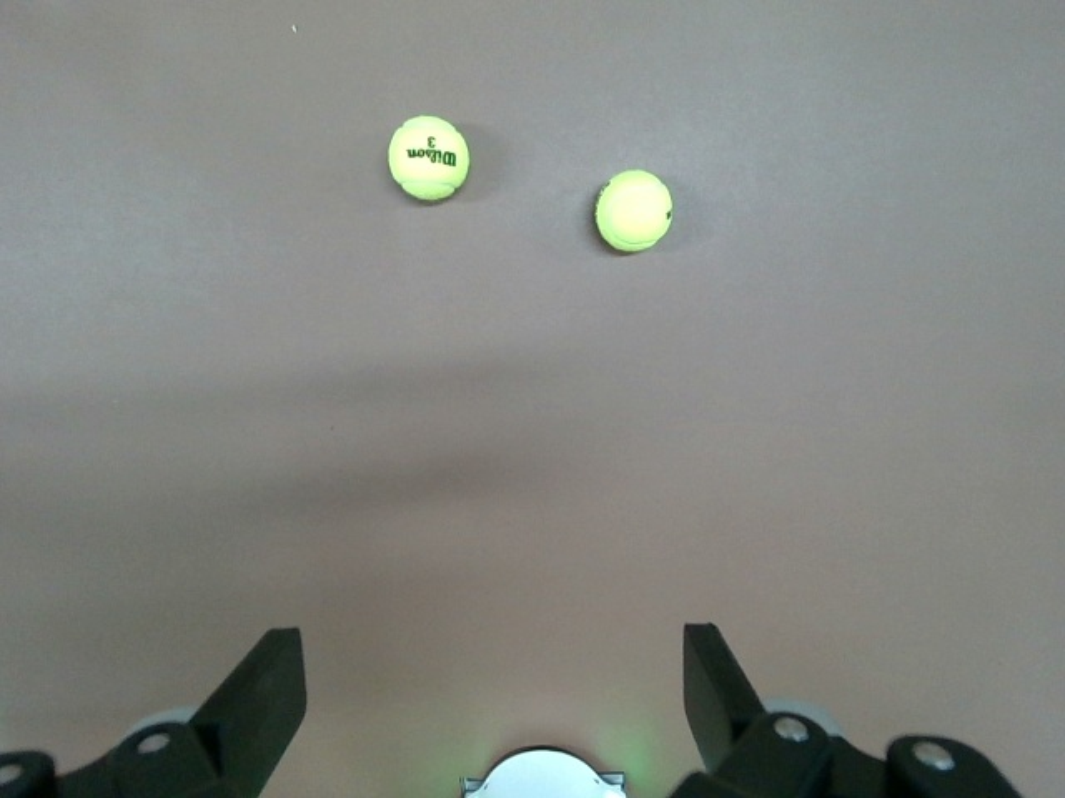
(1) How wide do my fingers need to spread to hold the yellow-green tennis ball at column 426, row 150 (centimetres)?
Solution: About 7cm.
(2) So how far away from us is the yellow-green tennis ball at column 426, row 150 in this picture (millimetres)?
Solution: About 528mm.
